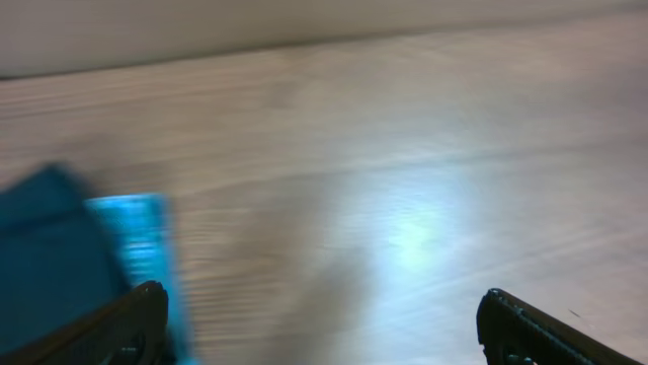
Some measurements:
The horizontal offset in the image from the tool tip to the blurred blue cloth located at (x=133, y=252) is 0.189 m to the left.
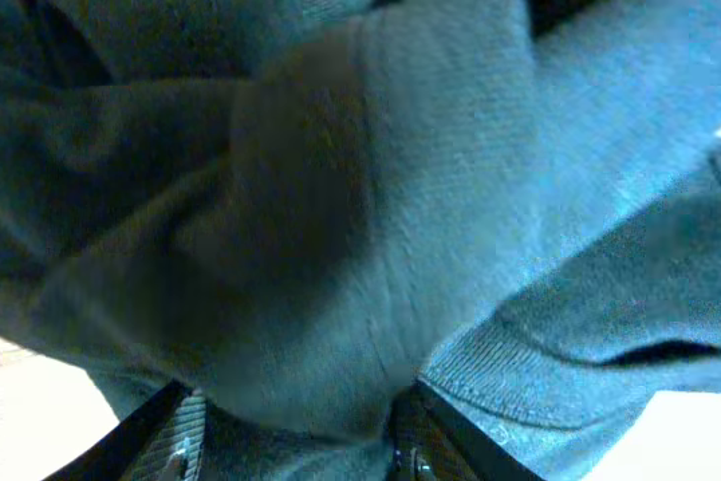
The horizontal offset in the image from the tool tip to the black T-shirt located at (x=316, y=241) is 0.003 m to the right.
